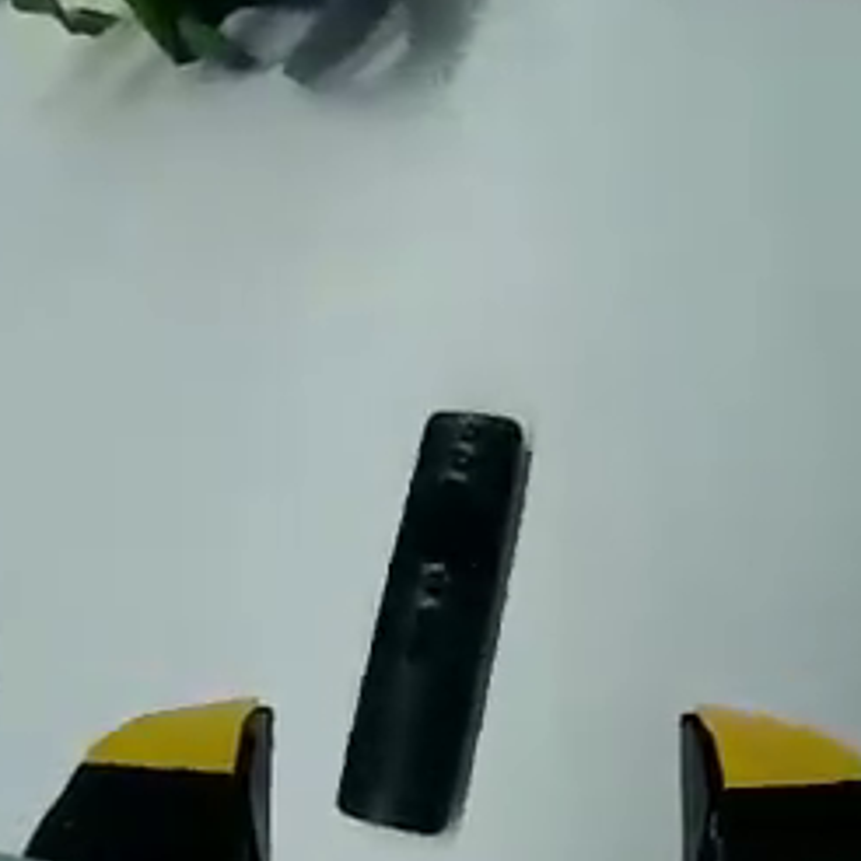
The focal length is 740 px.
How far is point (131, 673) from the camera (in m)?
0.247
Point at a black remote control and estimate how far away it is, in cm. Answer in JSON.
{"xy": [411, 754], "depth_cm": 21.2}
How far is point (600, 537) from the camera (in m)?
0.257
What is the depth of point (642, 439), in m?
0.275
